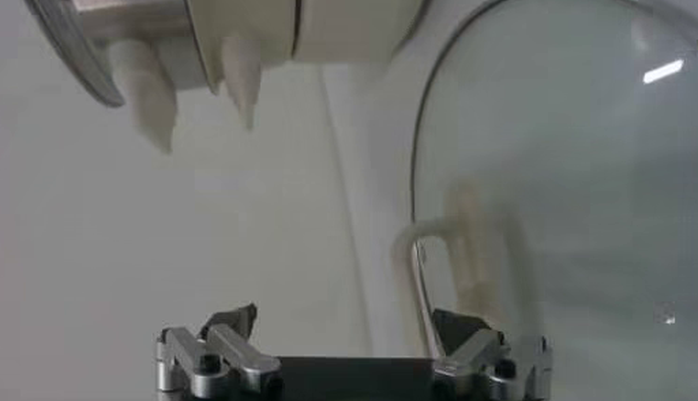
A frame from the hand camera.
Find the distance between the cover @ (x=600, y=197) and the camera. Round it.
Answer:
19 cm
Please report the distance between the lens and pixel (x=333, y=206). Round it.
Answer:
63 cm
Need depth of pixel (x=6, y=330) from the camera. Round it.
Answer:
54 cm
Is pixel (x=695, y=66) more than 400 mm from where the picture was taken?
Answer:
no
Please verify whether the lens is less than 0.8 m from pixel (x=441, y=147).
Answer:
yes
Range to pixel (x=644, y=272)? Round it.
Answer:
18 cm
